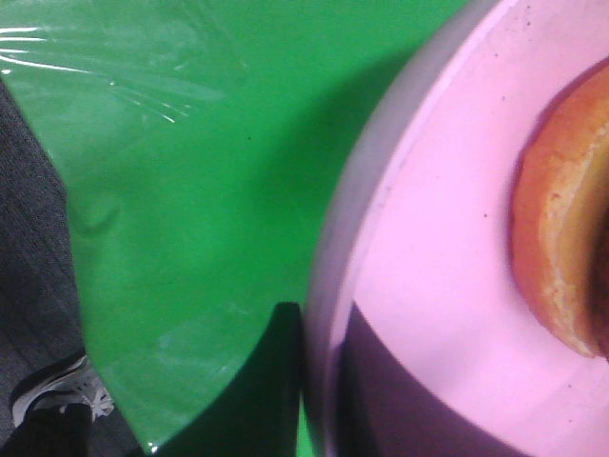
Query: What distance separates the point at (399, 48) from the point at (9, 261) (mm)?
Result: Around 794 millimetres
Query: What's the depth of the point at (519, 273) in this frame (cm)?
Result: Around 14.8 centimetres
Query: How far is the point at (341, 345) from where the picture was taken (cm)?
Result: Around 9.2 centimetres
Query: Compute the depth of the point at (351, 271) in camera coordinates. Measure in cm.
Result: Around 8.9 centimetres
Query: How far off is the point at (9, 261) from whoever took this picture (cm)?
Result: Around 79.1 centimetres
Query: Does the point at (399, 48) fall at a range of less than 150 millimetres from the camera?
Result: No
